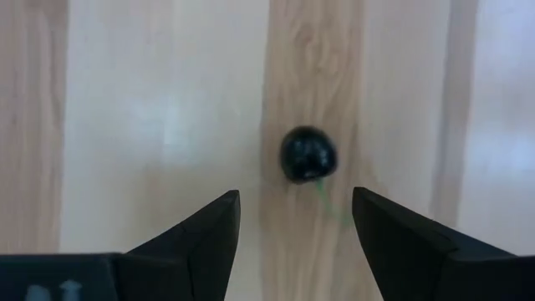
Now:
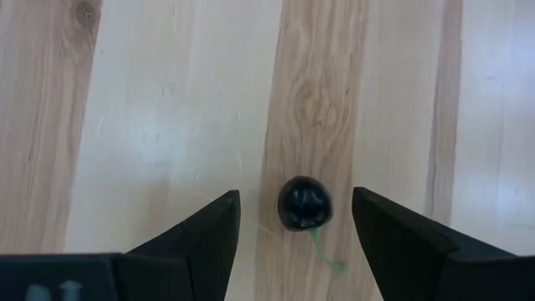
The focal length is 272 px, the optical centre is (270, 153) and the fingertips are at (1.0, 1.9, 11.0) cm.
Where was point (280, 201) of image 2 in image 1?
[282, 153]
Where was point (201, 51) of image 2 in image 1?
out of view
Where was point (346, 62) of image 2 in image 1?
[348, 0]
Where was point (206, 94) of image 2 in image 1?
[196, 44]
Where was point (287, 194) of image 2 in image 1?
[289, 146]
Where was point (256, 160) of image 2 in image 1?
[254, 113]
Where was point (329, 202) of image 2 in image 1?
[334, 152]
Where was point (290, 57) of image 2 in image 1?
out of view
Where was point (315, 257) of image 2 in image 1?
[321, 210]
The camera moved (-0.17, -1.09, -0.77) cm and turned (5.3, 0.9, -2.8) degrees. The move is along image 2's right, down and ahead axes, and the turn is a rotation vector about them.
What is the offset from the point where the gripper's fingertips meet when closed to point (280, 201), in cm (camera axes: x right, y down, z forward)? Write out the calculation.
Match in image 1: (282, 153)
Lens distortion: small
Corrected for the turn = (282, 153) rotated by (-5.3, -0.9, 2.8) degrees = (277, 179)
Shift in y = 179 − 201 = -22 px
Pixels from centre = 179 − 153 = 26 px
Depth = (focal length × move down − pixels from centre × move ahead) ÷ shift = (272 × (-1.09) − 26 × (-0.77)) ÷ (-22) = (-296.48 − (-20.02)) ÷ (-22) = -276.46 ÷ (-22) = 12.6 cm
Right of the camera = (x − centre x) × depth ÷ focal length = (280 − 270) × 12.6 ÷ 272 = 0.5 cm
Down from the camera = (y − centre y) × depth ÷ focal length = (201 − 153) × 12.6 ÷ 272 = 2.2 cm
From the fingertips = (right, down, depth) − fingertips = (0.5, 2.2, 12.6) − (1.0, 1.9, 11.0) = (-0.5, 0.3, 1.6) cm
Between the fingers? maybe
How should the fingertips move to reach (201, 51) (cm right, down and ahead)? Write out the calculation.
Match in image 1: out of view, so can't triangulate
Depth ≈ 13.5 cm
Right of the camera = (x − centre x) × depth ÷ focal length = (201 − 270) × 13.5 ÷ 272 = -3.4 cm
Down from the camera = (y − centre y) × depth ÷ focal length = (51 − 153) × 13.5 ÷ 272 = -5.1 cm
From the fingertips = (right, down, depth) − fingertips = (-3.4, -5.1, 13.5) − (1.0, 1.9, 11.0) = (-4.4, -7.0, 2.5) cm
Between the fingers? no
